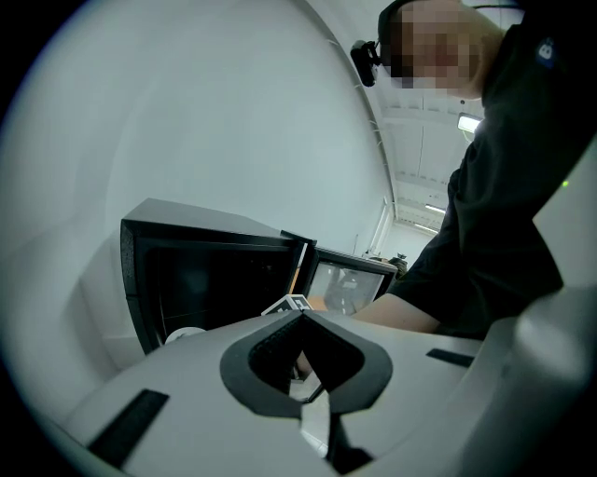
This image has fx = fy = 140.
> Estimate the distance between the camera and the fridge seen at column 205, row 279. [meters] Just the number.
0.50
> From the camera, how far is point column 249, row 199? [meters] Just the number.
0.84
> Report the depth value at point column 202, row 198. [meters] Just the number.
0.63
